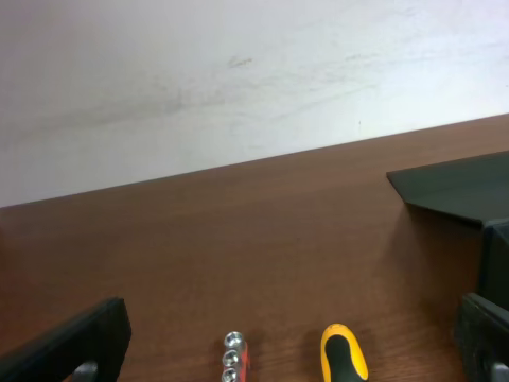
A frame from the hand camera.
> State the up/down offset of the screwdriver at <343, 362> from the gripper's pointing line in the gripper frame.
down 0.132 m
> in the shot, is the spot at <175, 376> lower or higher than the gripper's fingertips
lower
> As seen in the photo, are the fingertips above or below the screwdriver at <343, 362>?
above
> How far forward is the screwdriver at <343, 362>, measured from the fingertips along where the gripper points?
0.086 m
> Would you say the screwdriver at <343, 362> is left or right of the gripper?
right
